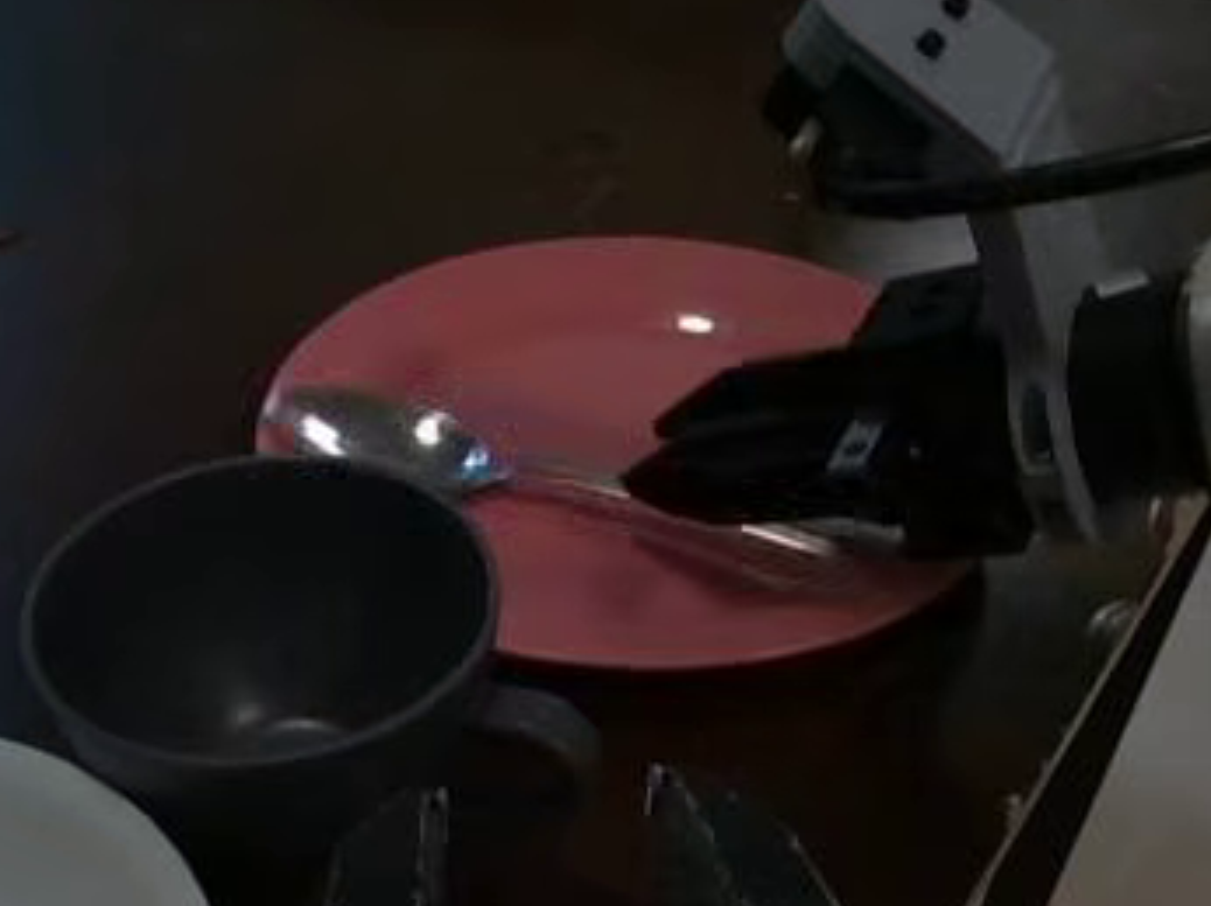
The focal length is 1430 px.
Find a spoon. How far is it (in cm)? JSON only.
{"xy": [341, 421], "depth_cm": 42.4}
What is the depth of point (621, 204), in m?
0.557
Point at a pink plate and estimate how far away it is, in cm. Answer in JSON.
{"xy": [558, 348], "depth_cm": 46.7}
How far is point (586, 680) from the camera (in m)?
0.350
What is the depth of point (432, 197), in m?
0.574
